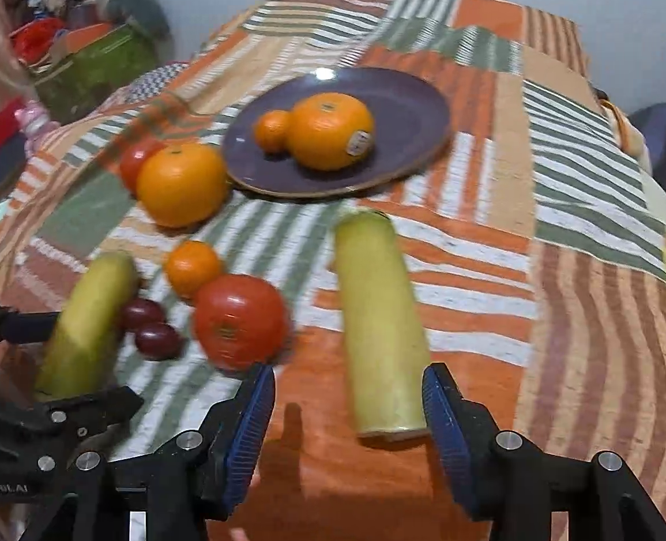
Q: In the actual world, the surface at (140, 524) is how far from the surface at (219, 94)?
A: 429 mm
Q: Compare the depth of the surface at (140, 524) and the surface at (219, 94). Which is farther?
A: the surface at (219, 94)
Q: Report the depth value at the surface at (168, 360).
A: 169 mm
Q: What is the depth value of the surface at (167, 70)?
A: 764 mm
